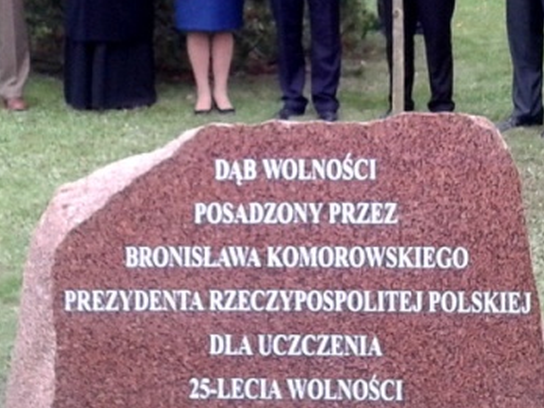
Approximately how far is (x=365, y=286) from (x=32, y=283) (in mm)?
855

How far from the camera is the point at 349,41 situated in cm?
1146

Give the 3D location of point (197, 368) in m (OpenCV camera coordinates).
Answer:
(-0.19, 0.42, 4.12)

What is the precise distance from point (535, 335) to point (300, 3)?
559 centimetres

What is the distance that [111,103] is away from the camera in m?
9.97

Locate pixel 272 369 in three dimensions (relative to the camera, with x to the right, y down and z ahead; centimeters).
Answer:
(0, 42, 411)

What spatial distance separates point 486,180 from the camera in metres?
3.96

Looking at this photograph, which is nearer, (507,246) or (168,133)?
(507,246)

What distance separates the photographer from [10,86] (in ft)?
32.6

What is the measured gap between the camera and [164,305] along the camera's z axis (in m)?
4.09

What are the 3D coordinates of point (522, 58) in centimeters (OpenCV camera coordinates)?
(142, -82, 909)

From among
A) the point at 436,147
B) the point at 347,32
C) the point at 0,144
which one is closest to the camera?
the point at 436,147

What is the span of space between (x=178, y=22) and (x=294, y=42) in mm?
739

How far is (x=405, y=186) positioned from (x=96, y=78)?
6.13 meters

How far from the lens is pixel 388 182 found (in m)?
3.99

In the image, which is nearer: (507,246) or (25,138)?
(507,246)

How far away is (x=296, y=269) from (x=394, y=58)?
14.9ft

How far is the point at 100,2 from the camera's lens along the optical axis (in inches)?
384

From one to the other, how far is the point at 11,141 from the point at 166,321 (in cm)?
512

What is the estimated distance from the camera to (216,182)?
4029 millimetres

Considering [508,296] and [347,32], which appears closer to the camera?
[508,296]

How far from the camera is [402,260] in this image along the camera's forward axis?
13.1 feet

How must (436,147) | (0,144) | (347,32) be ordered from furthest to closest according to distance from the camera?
(347,32) → (0,144) → (436,147)
